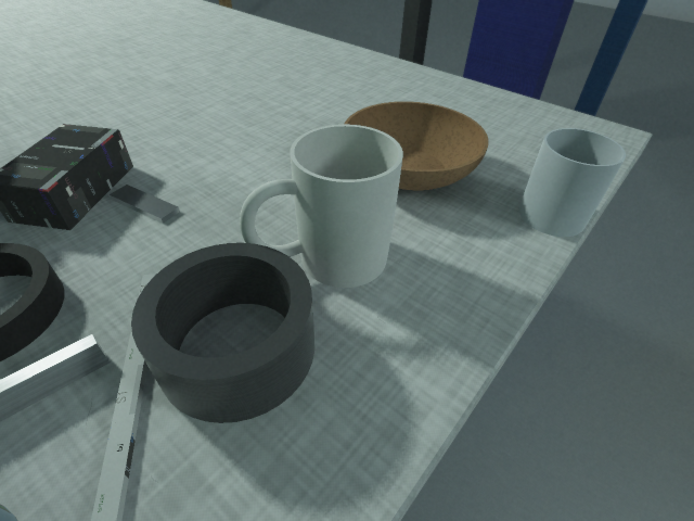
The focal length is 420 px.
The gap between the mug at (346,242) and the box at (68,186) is 17.1cm.
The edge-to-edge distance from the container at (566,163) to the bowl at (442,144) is 4.3cm.
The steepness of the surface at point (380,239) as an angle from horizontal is 88°.
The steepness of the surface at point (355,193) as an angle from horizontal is 90°.
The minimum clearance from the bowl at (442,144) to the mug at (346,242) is 3.7cm.
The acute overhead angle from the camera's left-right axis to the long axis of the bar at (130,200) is 30°.
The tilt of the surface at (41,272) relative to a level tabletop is 1°.
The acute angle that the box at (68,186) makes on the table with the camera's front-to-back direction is 8°.
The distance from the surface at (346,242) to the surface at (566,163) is 18.4cm.
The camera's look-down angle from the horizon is 44°.
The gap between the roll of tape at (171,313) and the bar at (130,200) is 10.5cm.
